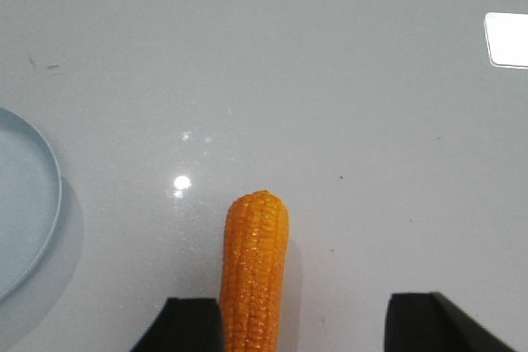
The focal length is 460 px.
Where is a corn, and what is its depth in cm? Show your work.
Position in the image: (256, 228)
Edges: (220, 295), (280, 299)
Size in pixels = sqrt((280 - 220)^2 + (299 - 295)^2) = 60 px
Physical size ≈ 3.8 cm
Depth = focal length * physical size / size in pixels = 460 * 3.8 / 60 = 29.1 cm
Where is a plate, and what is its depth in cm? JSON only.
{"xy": [30, 170], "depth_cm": 36.8}
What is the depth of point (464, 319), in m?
0.096
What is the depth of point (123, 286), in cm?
32.7
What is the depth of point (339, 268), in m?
0.336
